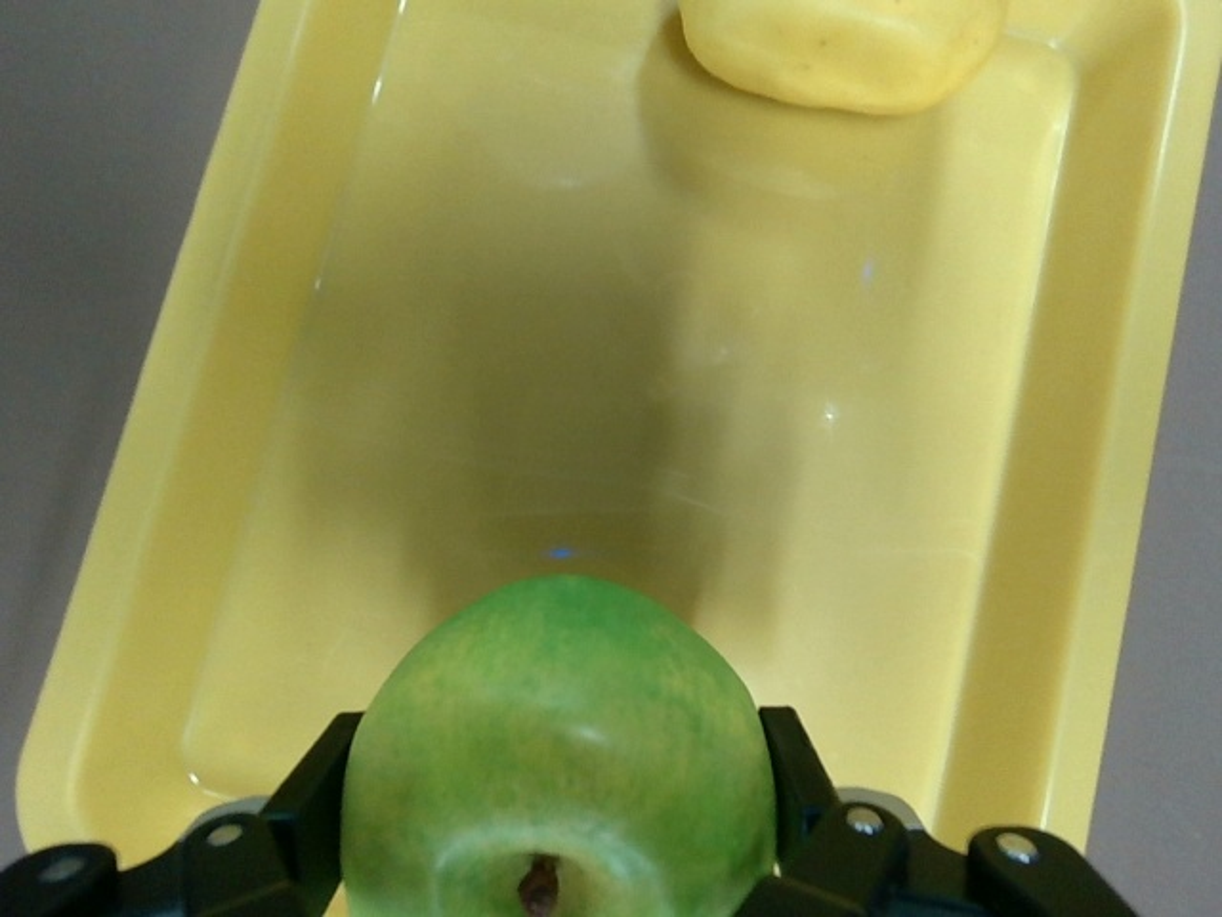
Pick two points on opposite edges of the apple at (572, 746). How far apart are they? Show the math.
Real span: about 7.2 cm
Edge pixels: (352, 746), (764, 746)
Span in pixels = 764 - 352 = 412 px
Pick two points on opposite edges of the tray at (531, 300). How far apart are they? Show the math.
Real span: about 26.7 cm
Edge pixels: (125, 431), (1154, 431)
Span in pixels = 1154 - 125 = 1029 px
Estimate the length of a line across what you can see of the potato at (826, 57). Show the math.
Real span: about 8.3 cm
Edge pixels: (697, 57), (986, 57)
Span in pixels = 986 - 697 = 289 px
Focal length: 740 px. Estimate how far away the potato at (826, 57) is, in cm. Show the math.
Distance from the camera = focal length * real span / span in pixels = 740 * 8.3 / 289 = 21.3 cm
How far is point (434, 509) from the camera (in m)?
0.214
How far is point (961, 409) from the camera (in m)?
0.226
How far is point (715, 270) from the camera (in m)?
0.226
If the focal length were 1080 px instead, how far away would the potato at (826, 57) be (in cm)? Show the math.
Distance from the camera = focal length * real span / span in pixels = 1080 * 8.3 / 289 = 31.0 cm
